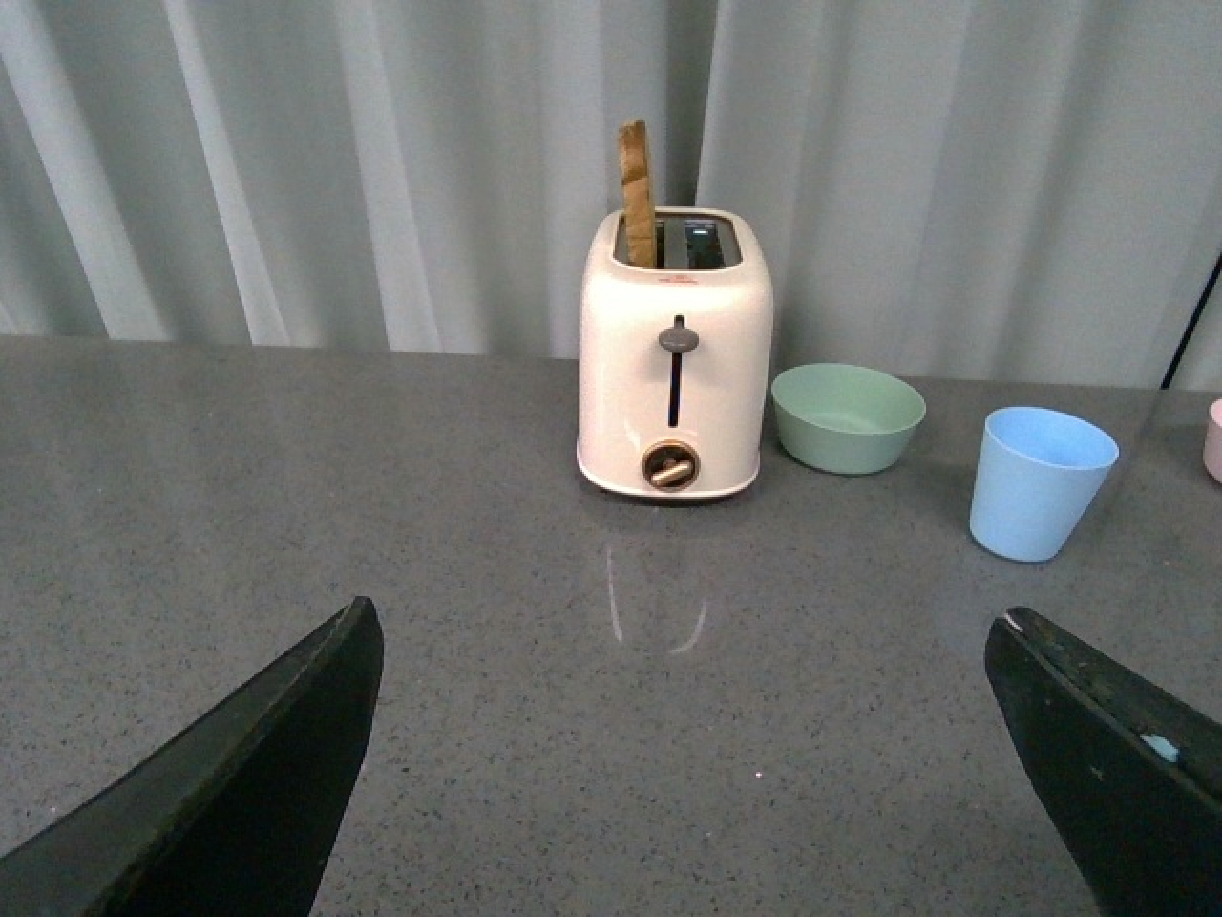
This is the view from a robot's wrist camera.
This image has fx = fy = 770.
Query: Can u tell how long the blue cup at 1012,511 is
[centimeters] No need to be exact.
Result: I'd guess 11 centimeters.
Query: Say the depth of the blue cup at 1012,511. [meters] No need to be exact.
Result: Its depth is about 0.49 meters.
